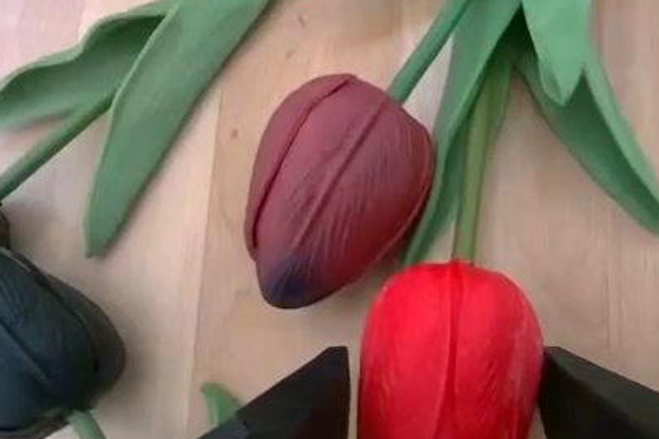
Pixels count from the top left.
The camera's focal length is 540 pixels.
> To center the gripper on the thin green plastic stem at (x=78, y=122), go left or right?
Left.
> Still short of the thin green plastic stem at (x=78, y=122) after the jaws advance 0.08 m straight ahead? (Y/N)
N.
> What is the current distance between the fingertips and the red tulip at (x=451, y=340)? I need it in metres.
0.022 m.
